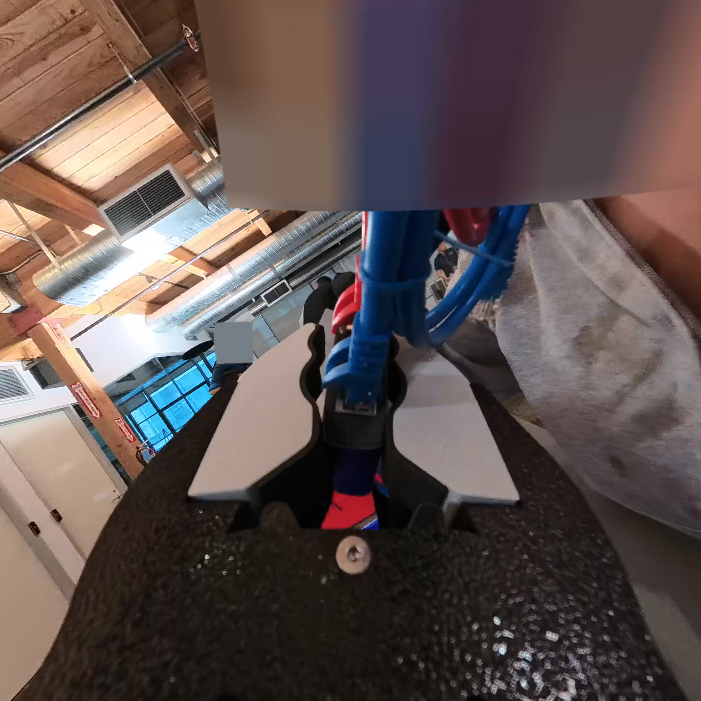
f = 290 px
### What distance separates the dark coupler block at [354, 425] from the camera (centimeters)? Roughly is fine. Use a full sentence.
The dark coupler block at [354, 425] sits 10 cm from the camera.

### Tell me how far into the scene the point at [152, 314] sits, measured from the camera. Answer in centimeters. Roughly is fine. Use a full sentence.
The camera sees the point at [152, 314] at a depth of 475 cm.

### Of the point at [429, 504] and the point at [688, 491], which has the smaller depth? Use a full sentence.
For the point at [429, 504] versus the point at [688, 491], closer to the camera is the point at [429, 504].

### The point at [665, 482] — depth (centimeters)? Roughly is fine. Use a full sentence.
The point at [665, 482] is at a depth of 18 cm.

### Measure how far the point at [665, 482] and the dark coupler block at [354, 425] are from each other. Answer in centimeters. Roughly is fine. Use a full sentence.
Taking depth into account, the point at [665, 482] and the dark coupler block at [354, 425] are 22 cm apart.

